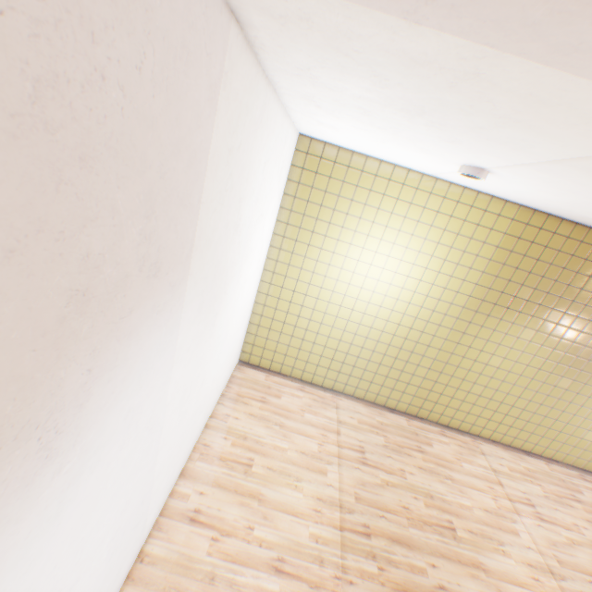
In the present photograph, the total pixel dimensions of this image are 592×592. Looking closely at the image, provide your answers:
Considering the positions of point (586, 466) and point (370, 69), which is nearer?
point (370, 69)

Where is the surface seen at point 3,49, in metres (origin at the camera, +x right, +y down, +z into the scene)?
(-0.58, -0.49, 0.59)

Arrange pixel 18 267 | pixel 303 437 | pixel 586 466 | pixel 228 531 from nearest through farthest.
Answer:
pixel 18 267
pixel 228 531
pixel 303 437
pixel 586 466

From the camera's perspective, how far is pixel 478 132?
6.52 feet

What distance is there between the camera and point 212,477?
3850 mm

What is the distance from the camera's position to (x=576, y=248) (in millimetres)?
4820

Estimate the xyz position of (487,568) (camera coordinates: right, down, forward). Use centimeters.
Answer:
(247, 352, 382)

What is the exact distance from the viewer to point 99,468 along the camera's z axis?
1550 mm

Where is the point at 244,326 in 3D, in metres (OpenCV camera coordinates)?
(-0.95, 0.55, 5.45)

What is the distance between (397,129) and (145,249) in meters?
2.35

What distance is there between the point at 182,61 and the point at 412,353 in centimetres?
573

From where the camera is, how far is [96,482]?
157 centimetres

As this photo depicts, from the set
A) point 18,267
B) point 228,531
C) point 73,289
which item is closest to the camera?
point 18,267

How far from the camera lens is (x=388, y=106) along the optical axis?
2053 millimetres

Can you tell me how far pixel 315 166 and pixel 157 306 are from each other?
3.99m

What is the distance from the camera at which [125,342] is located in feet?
4.62

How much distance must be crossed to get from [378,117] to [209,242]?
169 centimetres

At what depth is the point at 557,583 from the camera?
3.91 metres

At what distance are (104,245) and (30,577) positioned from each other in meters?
1.45

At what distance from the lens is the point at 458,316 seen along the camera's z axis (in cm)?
543

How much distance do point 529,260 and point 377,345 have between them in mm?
2914

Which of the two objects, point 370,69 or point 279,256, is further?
point 279,256

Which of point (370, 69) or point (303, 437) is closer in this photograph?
point (370, 69)
